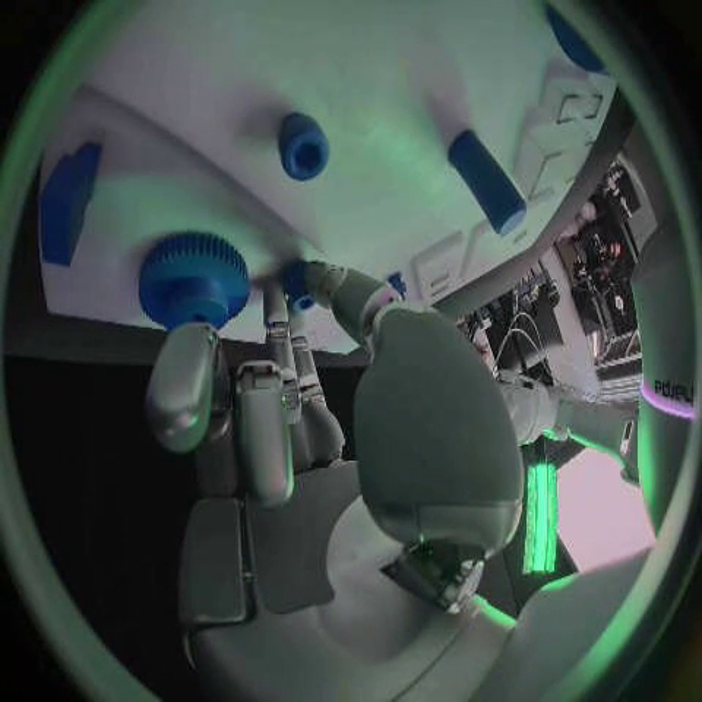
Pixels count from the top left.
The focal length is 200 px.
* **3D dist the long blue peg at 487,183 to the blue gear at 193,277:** 0.135m
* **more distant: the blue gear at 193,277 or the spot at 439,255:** The spot at 439,255
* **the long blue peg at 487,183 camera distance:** 0.057m
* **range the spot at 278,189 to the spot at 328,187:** 0.024m
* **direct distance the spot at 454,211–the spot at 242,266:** 0.151m
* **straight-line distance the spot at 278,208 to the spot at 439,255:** 0.146m
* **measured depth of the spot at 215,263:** 0.077m
